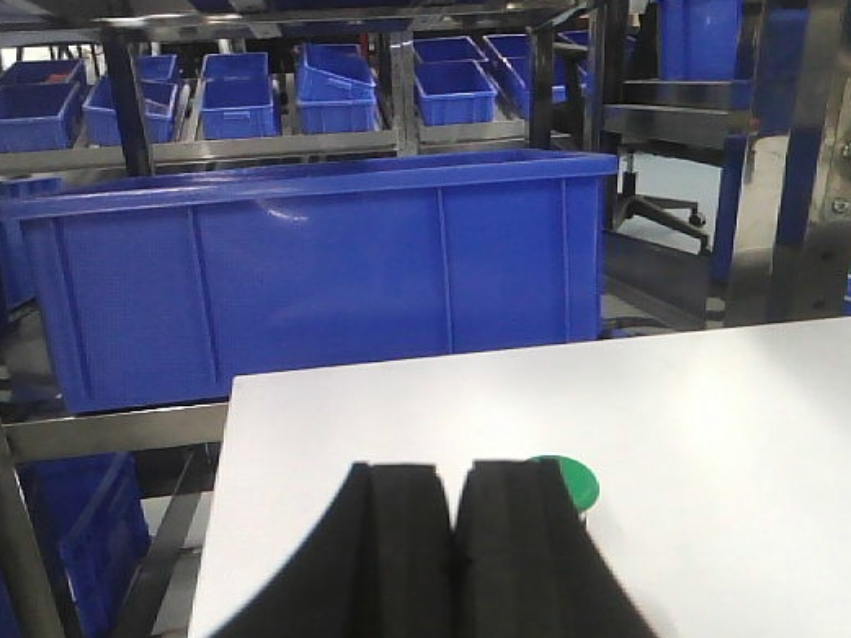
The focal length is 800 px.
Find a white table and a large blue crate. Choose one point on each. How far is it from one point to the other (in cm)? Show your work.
White table: at (766, 478), depth: about 44.7 cm
Large blue crate: at (309, 274), depth: about 63.1 cm
Offset in the image plane: about 31.0 cm
Depth offset = 63.1 - 44.7 = 18.4 cm
Straight-line distance = sqrt(offset in the image plane^2 + depth offset^2) = sqrt(31.0^2 + 18.4^2) = 36.0 cm
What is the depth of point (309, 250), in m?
0.625
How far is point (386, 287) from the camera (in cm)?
64.4
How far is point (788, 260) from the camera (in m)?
0.724
